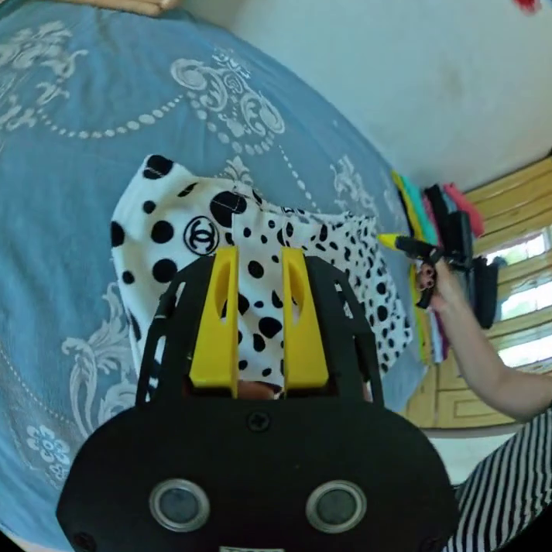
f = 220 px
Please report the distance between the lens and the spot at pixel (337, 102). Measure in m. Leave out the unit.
0.667

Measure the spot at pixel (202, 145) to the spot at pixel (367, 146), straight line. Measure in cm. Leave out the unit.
86.0

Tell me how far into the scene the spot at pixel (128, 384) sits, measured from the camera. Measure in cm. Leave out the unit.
14.9

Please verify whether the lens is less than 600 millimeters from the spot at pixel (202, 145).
yes

